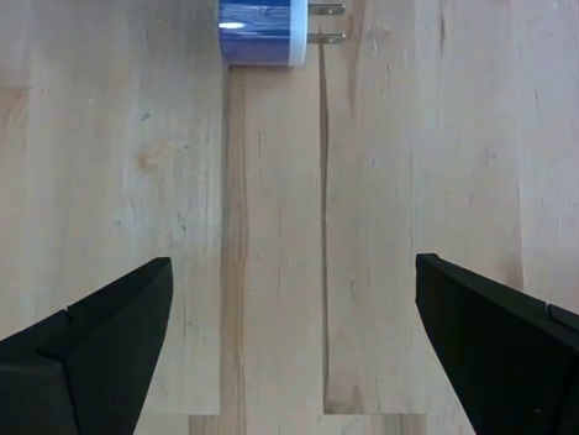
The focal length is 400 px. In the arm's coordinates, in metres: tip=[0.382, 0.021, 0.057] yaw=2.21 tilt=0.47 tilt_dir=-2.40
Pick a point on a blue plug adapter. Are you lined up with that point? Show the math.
Blue plug adapter: pixel (261, 25)
Going straight down, the gripper lands at: (297, 268)
Offset right in the image ≈ -0.014 m
Offset up in the image ≈ 0.093 m
Image right, in the arm's axes = (cos(yaw), sin(yaw)) = (cos(2.21), sin(2.21)) = (-0.597, 0.803)
Image up, in the arm's axes = (-sin(yaw), cos(yaw)) = (-0.803, -0.597)
Move = offset right * image right + offset up * image up = -0.014 * (-0.597, 0.803) + 0.093 * (-0.803, -0.597) = (-0.066, -0.067) m
New position = tip + move = (0.382, 0.021) + (-0.066, -0.067) = (0.316, -0.046) m
Length of the move = sqrt((-0.066)^2 + (-0.067)^2) = 0.094 m
Lined up (within 0.02 m)? 0.094 >= 0.02, so no
